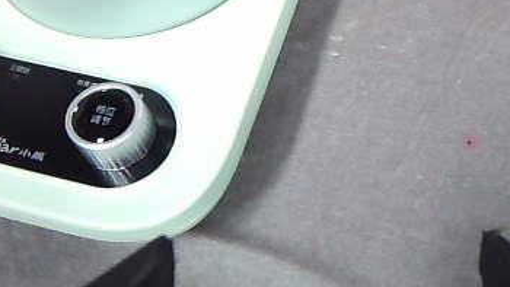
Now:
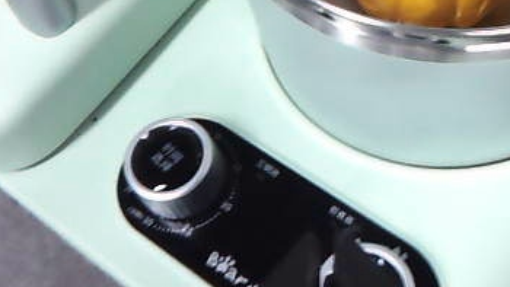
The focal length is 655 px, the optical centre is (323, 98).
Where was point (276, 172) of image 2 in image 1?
[27, 70]
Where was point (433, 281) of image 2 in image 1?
[164, 103]
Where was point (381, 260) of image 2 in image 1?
[113, 90]
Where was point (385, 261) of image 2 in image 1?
[116, 90]
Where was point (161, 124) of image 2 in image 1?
out of view
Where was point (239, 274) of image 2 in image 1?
[11, 146]
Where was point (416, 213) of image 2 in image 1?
[145, 66]
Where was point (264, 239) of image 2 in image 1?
[28, 117]
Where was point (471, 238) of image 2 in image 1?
[189, 70]
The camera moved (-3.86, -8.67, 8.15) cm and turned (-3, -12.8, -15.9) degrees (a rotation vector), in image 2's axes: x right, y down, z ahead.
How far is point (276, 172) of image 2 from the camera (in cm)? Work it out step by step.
In image 1: (27, 70)
Lens distortion: small
With the camera's turn undone = (27, 70) rotated by (3, 12.8, 15.9) degrees = (208, -17)
Disparity in y = -17 - 172 = -189 px
Pixels from centre = -17 - 98 = -115 px
Depth = (focal length * move down - pixels from centre * move ahead) / disparity = (655 * (-8.67) - (-115) * 8.15) / (-189) = (-5678.85 - (-937.25)) / (-189) = -4741.6 / (-189) = 25.1 cm
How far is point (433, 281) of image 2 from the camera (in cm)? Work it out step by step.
In image 1: (164, 103)
Lens distortion: small
With the camera's turn undone = (164, 103) rotated by (3, 12.8, 15.9) degrees = (321, 47)
Disparity in y = 47 - 281 = -234 px
Pixels from centre = 47 - 98 = -51 px
Depth = (focal length * move down - pixels from centre * move ahead) / disparity = (655 * (-8.67) - (-51) * 8.15) / (-234) = (-5678.85 - (-415.65)) / (-234) = -5263.2 / (-234) = 22.5 cm
